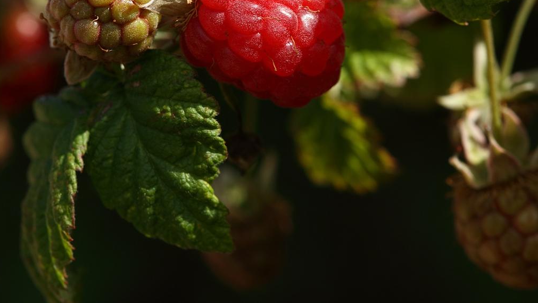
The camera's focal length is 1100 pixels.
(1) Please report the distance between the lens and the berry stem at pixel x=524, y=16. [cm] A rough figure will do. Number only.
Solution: 15
